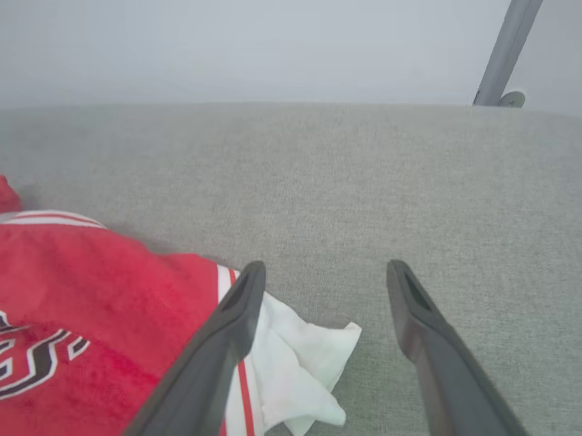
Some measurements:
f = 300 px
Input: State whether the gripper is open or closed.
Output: It's open.
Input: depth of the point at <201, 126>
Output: 13.9 inches
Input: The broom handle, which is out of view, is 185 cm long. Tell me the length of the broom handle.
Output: The broom handle is 185 cm long.
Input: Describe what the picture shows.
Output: Two dark gripper fingers are held open over a grey surface, where a red and white piece of fabric with a black and white design lies at the left.
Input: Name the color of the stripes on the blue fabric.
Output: The fabric is red, not blue; its stripes are red and white.
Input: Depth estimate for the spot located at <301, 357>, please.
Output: 6.8 inches
